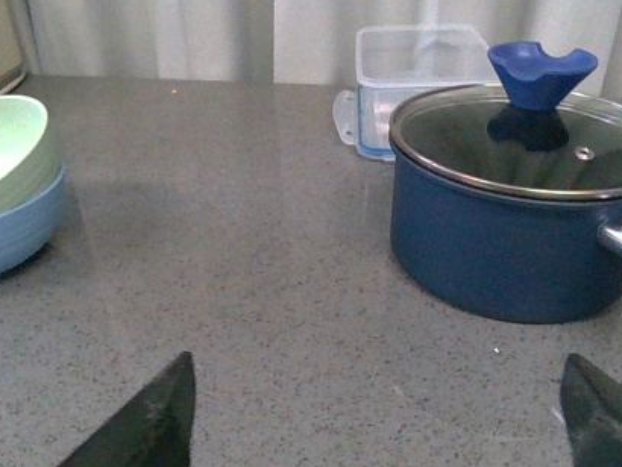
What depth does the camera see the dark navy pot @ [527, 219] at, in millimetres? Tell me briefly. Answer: 305 mm.
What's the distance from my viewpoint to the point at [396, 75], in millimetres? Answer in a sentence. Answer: The camera is 721 mm from the point at [396, 75].
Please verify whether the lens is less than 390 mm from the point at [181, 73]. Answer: no
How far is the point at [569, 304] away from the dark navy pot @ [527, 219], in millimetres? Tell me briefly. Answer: About 66 mm, straight-line.
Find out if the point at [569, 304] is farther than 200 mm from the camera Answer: yes
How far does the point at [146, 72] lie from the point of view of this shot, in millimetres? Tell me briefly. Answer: Depth: 773 mm.
